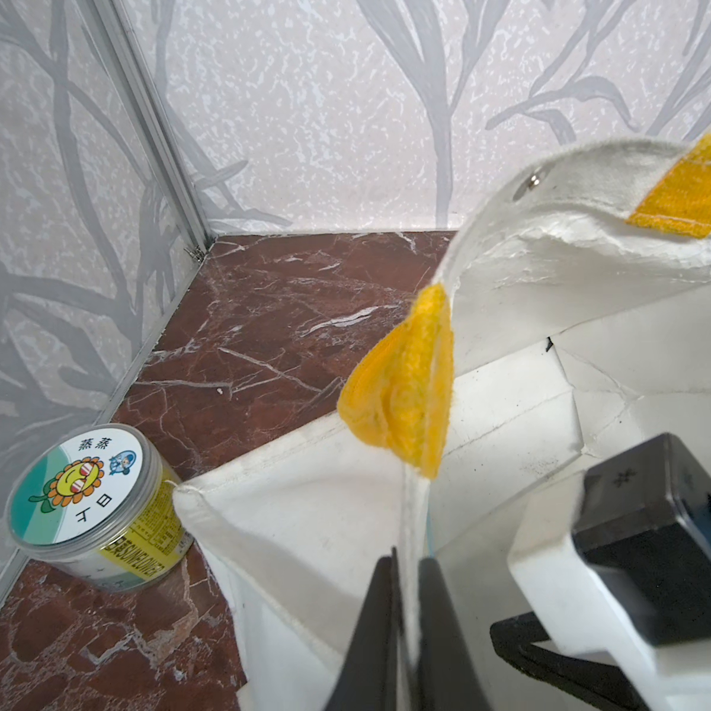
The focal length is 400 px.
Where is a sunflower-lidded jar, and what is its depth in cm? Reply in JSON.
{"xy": [90, 516], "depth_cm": 24.0}
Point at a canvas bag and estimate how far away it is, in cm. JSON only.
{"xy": [687, 268], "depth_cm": 17.9}
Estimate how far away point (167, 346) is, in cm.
45.7
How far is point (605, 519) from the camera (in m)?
0.080
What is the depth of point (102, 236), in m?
0.467
